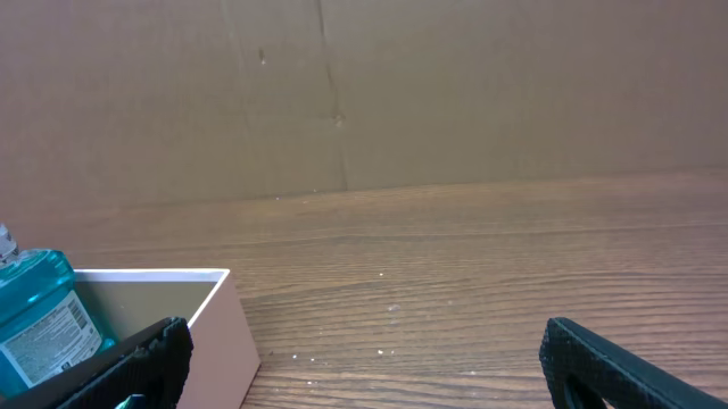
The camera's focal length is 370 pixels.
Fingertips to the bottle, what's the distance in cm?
around 29.1cm
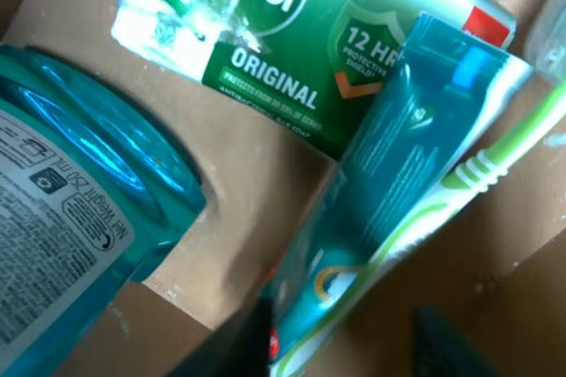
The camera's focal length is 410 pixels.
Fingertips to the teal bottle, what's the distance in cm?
around 6.3cm
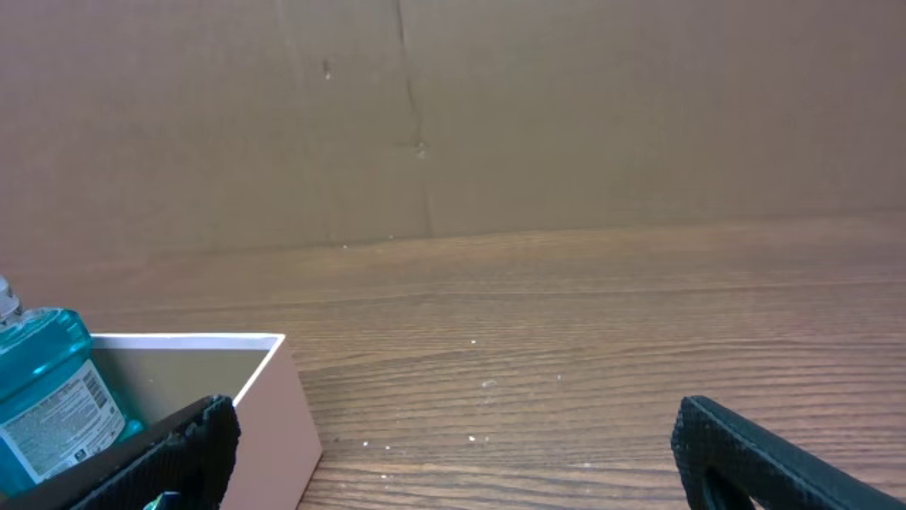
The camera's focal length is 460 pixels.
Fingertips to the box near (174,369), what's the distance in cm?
around 28.4cm
